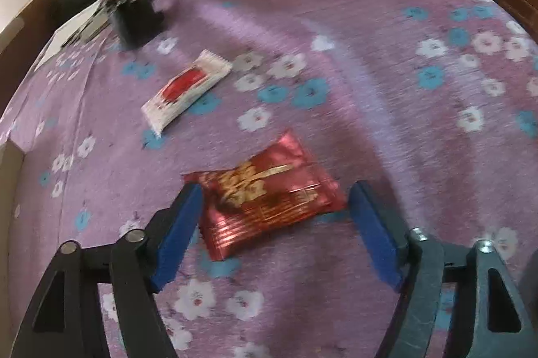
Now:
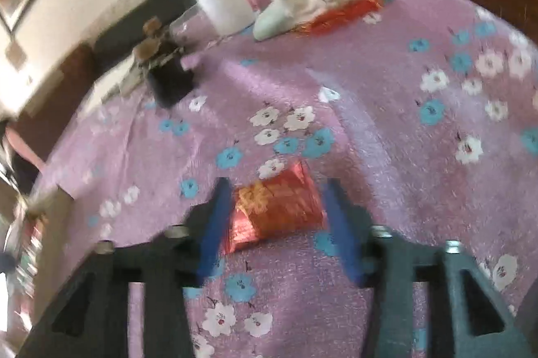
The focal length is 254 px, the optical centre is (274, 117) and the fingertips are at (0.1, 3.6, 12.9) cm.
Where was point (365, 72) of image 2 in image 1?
[360, 28]
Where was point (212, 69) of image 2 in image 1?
[187, 11]
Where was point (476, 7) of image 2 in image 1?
out of view
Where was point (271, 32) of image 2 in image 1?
out of view
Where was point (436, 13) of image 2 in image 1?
out of view
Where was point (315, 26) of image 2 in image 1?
out of view
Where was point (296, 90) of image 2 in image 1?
[284, 36]
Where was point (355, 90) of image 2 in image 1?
[350, 43]
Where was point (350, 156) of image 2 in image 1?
[348, 109]
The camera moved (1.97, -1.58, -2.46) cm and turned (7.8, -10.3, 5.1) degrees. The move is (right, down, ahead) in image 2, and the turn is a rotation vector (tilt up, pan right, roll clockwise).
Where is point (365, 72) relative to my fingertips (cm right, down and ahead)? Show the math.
In image 1: (360, 28)
Lens distortion: noticeable, but triangulation still works here
Without the rotation = (360, 28) rotated by (-7.8, 10.3, -5.1) degrees = (403, 51)
Parallax in x = 403 - 365 = 38 px
Pixels from centre = 403 - 274 = 129 px
Depth = (focal length * move right - pixels from centre * move ahead) / parallax = (254 * 1.97 - 129 * (-2.46)) / 38 = (500.38 - (-317.34)) / 38 = 817.72 / 38 = 21.5 cm
Right of the camera: about 8.1 cm
Down from the camera: about -4.0 cm
From the fingertips = (right, down, depth) - fingertips = (8.1, -4.0, 21.5) - (0.1, 3.6, 12.9) = (8.0, -7.6, 8.6) cm
Would the fingertips close on that exact spot? no
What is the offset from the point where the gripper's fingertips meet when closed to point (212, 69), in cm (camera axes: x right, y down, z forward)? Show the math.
In image 1: (187, 11)
Lens distortion: too large to triangulate
Depth: about 32.3 cm
Right of the camera: about -8.2 cm
Down from the camera: about -6.3 cm
From the fingertips = (right, down, depth) - fingertips = (-8.2, -6.3, 32.3) - (0.1, 3.6, 12.9) = (-8.3, -9.9, 19.4) cm
Would the fingertips close on that exact spot? no
